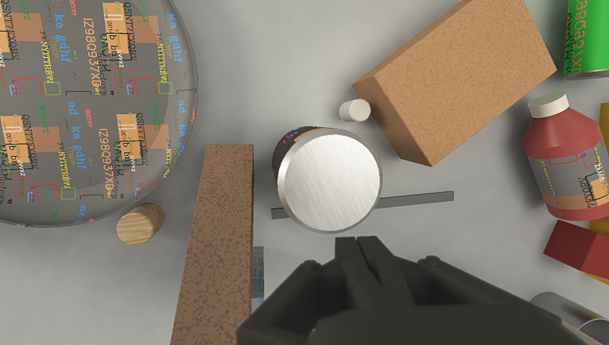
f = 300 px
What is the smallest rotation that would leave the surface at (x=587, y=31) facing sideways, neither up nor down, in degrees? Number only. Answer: 10
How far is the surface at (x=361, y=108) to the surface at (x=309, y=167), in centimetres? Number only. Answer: 10
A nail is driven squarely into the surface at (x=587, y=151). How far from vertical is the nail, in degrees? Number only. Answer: 13
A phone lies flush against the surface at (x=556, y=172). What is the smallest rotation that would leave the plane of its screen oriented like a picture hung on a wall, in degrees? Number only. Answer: 25
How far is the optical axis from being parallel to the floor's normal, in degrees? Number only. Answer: 13
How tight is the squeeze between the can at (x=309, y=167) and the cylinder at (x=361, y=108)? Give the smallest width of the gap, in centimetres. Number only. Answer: 2
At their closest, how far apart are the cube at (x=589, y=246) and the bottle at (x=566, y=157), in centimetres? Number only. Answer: 3
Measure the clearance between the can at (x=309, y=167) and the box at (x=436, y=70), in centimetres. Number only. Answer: 4
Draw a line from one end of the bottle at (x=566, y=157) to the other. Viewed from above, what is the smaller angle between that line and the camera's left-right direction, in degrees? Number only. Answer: 60
